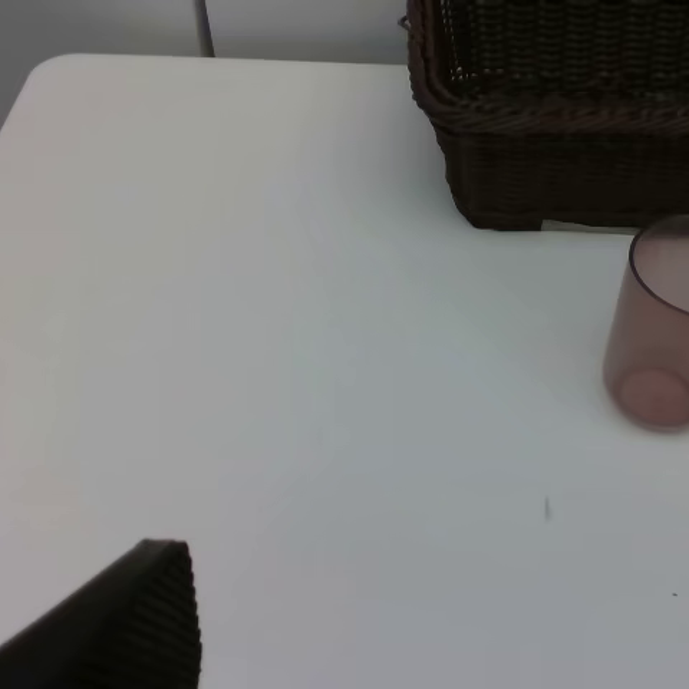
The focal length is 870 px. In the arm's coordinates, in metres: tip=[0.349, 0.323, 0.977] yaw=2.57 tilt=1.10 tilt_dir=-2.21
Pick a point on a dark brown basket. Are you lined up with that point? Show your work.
Dark brown basket: at (630, 114)
Spot straight below the gripper: below the picture
Error right in the picture ≈ 0.111 m
Error up in the picture ≈ 0.332 m
Picture right, in the arm's axes = (cos(yaw), sin(yaw)) = (cos(2.57), sin(2.57)) = (-0.841, 0.541)
Picture up, in the arm's axes = (-sin(yaw), cos(yaw)) = (-0.541, -0.841)
Move = error right × picture right + error up × picture up = 0.111 × (-0.841, 0.541) + 0.332 × (-0.541, -0.841) = (-0.273, -0.219) m
Goal = tip + move = (0.349, 0.323) + (-0.273, -0.219) = (0.076, 0.104) m
Length of the move = √((-0.273)² + (-0.219)²) = 0.350 m
Lined up (within 0.02 m)? 0.350 ≥ 0.02, so no
